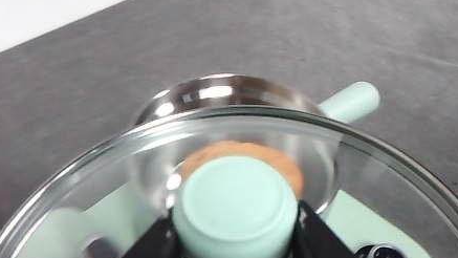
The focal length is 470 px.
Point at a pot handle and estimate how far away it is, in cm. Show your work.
Position in the image: (355, 101)
Opposite edges: (343, 89), (359, 118)
Span in the image = √((359 − 343)² + (118 − 89)²) = 33 px
Real span ≈ 2.9 cm
Depth = focal length × real span ÷ span in the image = 470 × 2.9 ÷ 33 = 41.3 cm
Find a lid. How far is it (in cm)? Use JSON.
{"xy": [125, 178], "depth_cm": 17.8}
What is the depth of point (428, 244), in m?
0.161
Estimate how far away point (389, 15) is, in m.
0.766
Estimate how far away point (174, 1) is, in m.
0.755
